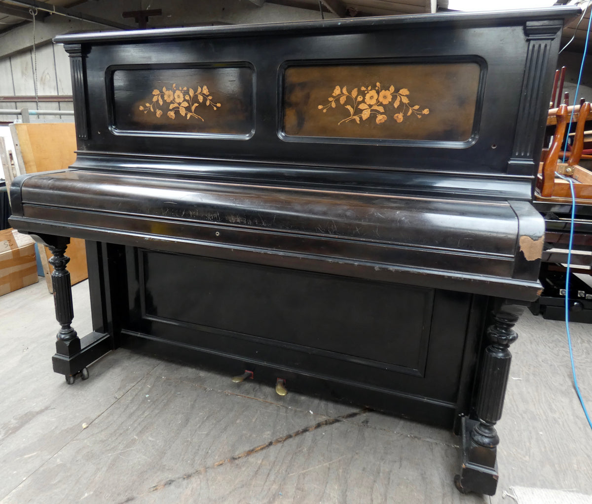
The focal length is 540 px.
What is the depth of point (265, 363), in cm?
190.8
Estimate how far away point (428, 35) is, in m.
1.44
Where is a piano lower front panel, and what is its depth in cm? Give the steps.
Location: (310, 329)
Opposite edges: (129, 293), (472, 361)
Size in pixels = sqrt((472 - 129)^2 + (361 - 293)^2) = 350 px
Physical size ≈ 117.8 cm
Distance = focal length * physical size / size in pixels = 540 * 117.8 / 350 = 181.7 cm
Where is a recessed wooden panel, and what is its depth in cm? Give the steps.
Location: (292, 308)
Opposite edges: (145, 281), (426, 334)
Size in pixels = sqrt((426 - 145)^2 + (334 - 281)^2) = 286 px
Physical size ≈ 96.2 cm
Distance = focal length * physical size / size in pixels = 540 * 96.2 / 286 = 181.6 cm
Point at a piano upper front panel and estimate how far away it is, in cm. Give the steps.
Location: (327, 53)
Opposite edges: (89, 103), (519, 96)
Size in pixels = sqrt((519 - 89)^2 + (103 - 96)^2) = 430 px
Physical size ≈ 123.1 cm
Distance = focal length * physical size / size in pixels = 540 * 123.1 / 430 = 154.6 cm
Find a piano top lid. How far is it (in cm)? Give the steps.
Location: (326, 26)
Opposite edges: (53, 41), (579, 12)
Size in pixels = sqrt((579 - 53)^2 + (41 - 12)^2) = 527 px
Physical size ≈ 145.0 cm
Distance = focal length * physical size / size in pixels = 540 * 145.0 / 527 = 148.6 cm
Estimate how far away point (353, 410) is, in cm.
184.9
